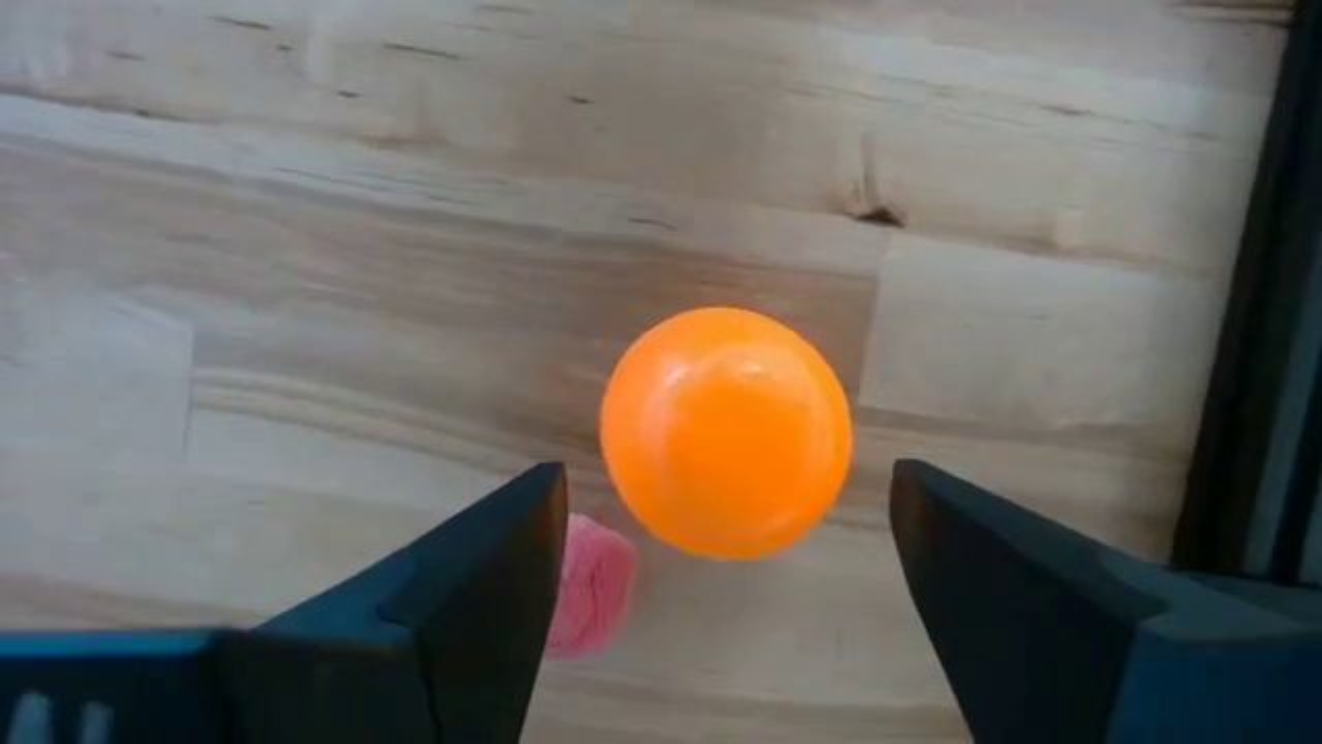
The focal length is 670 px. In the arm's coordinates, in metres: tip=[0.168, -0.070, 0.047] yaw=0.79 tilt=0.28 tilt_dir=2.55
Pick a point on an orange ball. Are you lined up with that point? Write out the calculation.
Orange ball: at (728, 441)
Where the gripper would land: (734, 467)
Offset right in the picture ≈ -0.001 m
Offset up in the picture ≈ 0.006 m
Picture right, in the arm's axes = (cos(yaw), sin(yaw)) = (cos(0.79), sin(0.79)) = (0.704, 0.710)
Picture up, in the arm's axes = (-sin(yaw), cos(yaw)) = (-0.710, 0.704)
Move = offset right · picture right + offset up · picture up = -0.001 · (0.704, 0.710) + 0.006 · (-0.710, 0.704) = (-0.005, 0.004) m
Goal = tip + move = (0.168, -0.070) + (-0.005, 0.004) = (0.163, -0.066) m
Distance to move = √((-0.005)² + 0.004²) = 0.006 m
Lined up (within 0.02 m)? 0.006 < 0.02, so yes
